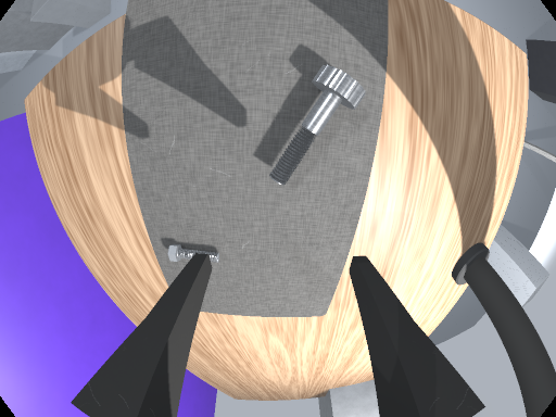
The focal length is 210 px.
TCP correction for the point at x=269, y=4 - 0.9 cm left, 16.8 cm up
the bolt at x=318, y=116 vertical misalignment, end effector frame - 6.8 cm up
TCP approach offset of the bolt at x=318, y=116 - 7.3 cm
